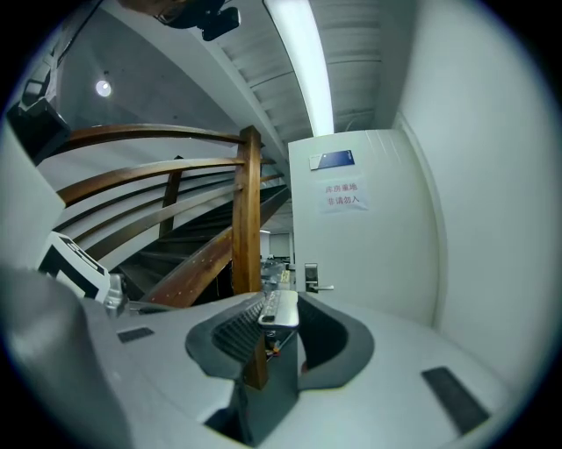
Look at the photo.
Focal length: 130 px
Comparing the key at (278, 310) with the spot at (342, 313), the object at greater depth is the key at (278, 310).
Measured in 3D, the distance from the spot at (266, 129) to the key at (278, 310) is 137.5 cm.
The spot at (318, 327) has a depth from the camera of 7.1 cm.
The range from the camera to the spot at (238, 138) is 88.0 cm.
